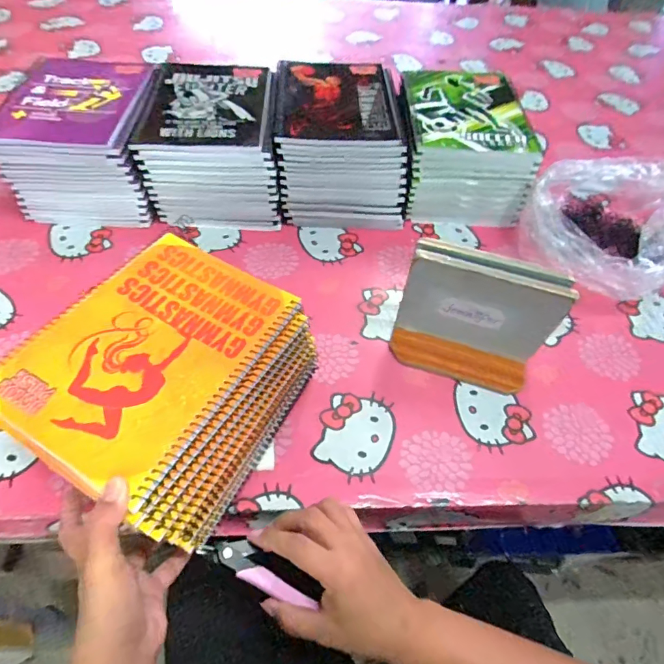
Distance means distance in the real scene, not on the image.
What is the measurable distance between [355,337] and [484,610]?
1.818 feet

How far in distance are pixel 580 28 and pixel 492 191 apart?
0.818 m

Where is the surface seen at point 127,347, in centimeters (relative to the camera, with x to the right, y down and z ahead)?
(-15.7, 1.2, 34.4)

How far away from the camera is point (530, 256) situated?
1.904 feet

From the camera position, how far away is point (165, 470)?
29.6 cm

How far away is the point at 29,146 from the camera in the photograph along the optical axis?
500 mm

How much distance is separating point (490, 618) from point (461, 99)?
791mm

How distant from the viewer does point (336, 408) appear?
0.451m

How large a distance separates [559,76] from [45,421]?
106.5 centimetres

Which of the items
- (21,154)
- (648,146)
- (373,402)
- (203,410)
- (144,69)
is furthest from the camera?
(648,146)

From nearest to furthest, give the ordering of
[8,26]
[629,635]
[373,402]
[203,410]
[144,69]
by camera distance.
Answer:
1. [203,410]
2. [373,402]
3. [144,69]
4. [8,26]
5. [629,635]

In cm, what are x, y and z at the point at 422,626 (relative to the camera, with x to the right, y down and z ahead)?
(6.5, 21.1, 32.0)

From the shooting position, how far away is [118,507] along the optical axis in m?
0.277

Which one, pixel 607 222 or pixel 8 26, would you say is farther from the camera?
pixel 8 26

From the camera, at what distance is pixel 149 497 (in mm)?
290

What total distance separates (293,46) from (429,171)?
0.607 metres

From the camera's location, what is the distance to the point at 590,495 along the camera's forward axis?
414 mm

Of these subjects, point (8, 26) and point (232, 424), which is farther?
point (8, 26)

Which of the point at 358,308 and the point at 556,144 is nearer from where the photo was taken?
the point at 358,308

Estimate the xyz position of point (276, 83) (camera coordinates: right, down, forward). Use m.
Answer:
(-0.074, -0.330, 0.591)

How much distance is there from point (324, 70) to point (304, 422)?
1.573 ft

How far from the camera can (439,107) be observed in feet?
1.895

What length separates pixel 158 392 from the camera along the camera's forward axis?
32.5 centimetres
